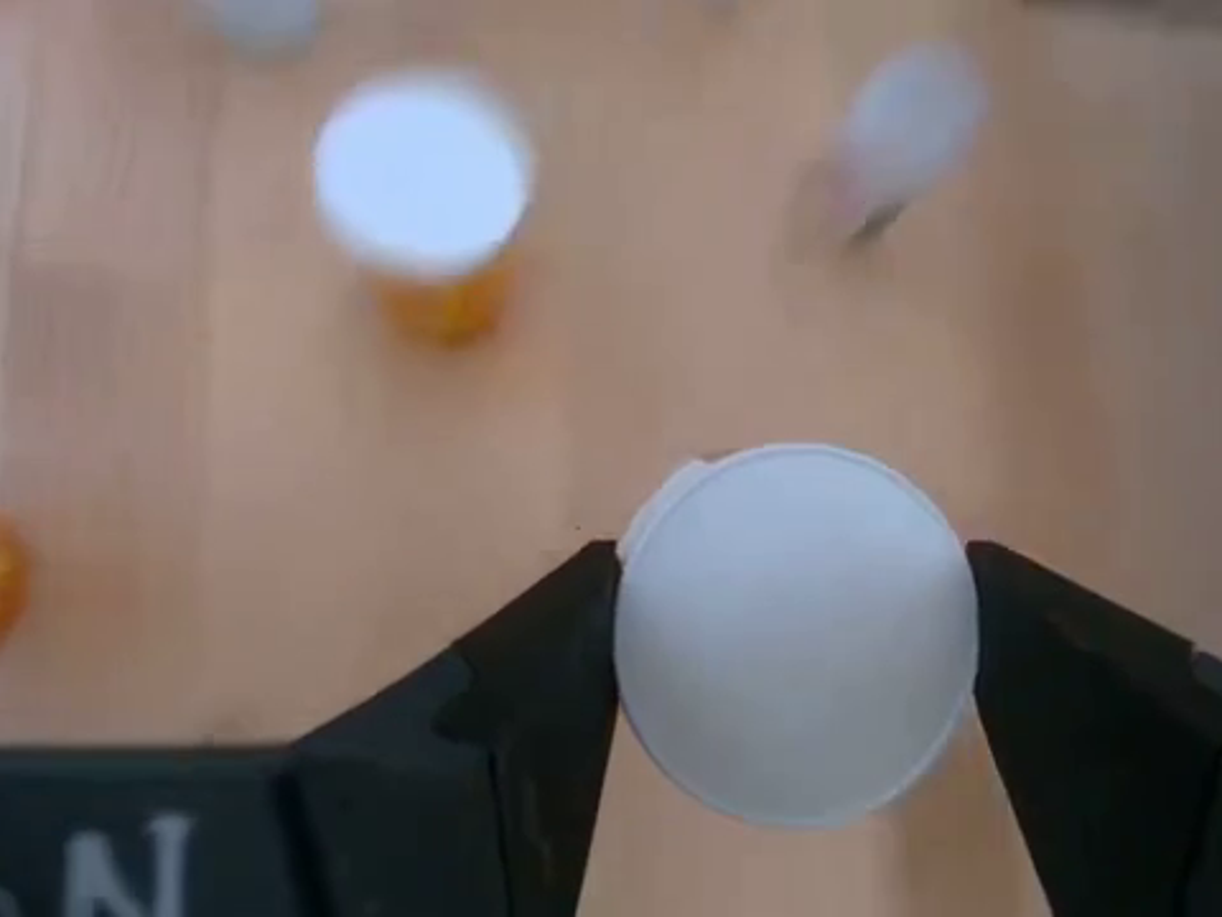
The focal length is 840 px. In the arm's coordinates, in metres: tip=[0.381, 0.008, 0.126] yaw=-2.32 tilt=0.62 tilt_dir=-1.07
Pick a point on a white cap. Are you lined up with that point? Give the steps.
White cap: pixel (795, 638)
Where the gripper would land if lowered straight down: (779, 604)
Error right in the image ≈ -0.002 m
Error up in the image ≈ -0.004 m
Image right, in the arm's axes = (cos(yaw), sin(yaw)) = (cos(-2.32), sin(-2.32)) = (-0.681, -0.732)
Image up, in the arm's axes = (-sin(yaw), cos(yaw)) = (0.732, -0.681)
Move = error right × image right + error up × image up = -0.002 × (-0.681, -0.732) + (-0.004) × (0.732, -0.681) = (-0.002, 0.004) m
New position = tip + move = (0.381, 0.008) + (-0.002, 0.004) = (0.379, 0.012) m
Length of the move = √((-0.002)² + 0.004²) = 0.004 m
Lined up (within 0.02 m)? 0.004 < 0.02, so yes
